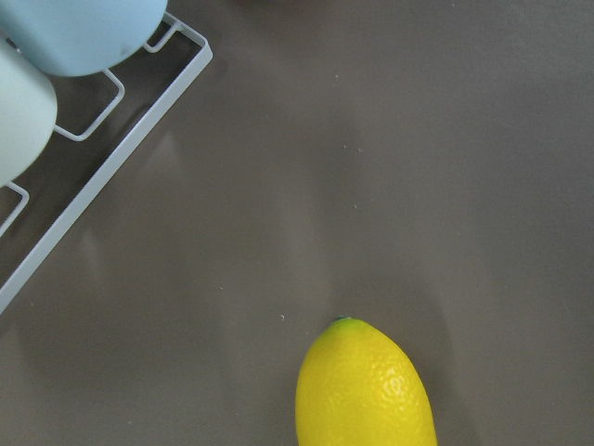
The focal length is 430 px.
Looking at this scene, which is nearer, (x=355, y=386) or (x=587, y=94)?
(x=355, y=386)

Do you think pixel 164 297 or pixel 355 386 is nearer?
pixel 355 386

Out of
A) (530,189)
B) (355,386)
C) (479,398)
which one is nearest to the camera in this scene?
(355,386)

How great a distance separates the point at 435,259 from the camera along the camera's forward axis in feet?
0.83

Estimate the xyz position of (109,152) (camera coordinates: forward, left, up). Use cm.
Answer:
(27.6, 12.0, 4.6)

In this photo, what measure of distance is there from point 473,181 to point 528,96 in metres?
0.07

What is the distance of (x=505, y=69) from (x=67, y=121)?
285 mm

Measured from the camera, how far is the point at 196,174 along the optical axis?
272mm

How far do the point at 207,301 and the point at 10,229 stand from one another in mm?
133

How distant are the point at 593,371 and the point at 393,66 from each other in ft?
0.70

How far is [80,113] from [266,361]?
0.650ft

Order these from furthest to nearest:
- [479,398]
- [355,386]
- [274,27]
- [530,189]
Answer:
[274,27] → [530,189] → [479,398] → [355,386]

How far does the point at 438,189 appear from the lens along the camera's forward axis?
263mm

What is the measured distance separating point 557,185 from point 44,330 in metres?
0.32

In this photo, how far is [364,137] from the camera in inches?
10.68

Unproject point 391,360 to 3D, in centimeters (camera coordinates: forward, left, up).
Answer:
(20.0, -4.3, -6.3)

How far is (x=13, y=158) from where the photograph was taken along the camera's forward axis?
181mm

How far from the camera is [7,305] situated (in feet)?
0.86

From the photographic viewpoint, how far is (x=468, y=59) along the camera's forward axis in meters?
0.28

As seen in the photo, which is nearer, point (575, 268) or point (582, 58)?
point (575, 268)

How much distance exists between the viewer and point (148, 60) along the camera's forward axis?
0.29m

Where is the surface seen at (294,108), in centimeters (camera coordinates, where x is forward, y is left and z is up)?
(27.8, 0.2, 7.5)

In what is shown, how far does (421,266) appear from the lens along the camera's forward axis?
0.25m
